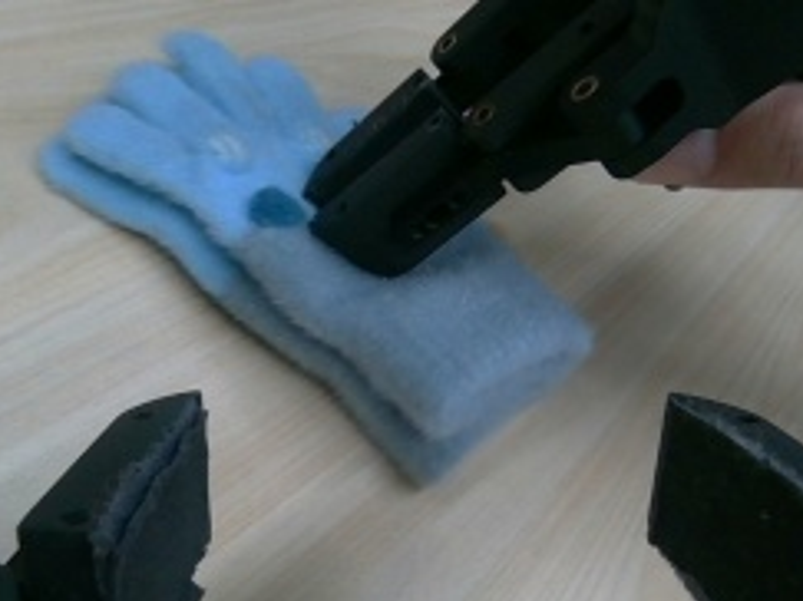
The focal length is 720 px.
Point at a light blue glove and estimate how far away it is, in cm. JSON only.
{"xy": [454, 338], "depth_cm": 16.2}
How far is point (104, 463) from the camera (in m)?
0.078
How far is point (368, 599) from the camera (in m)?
0.147
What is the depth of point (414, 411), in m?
0.156
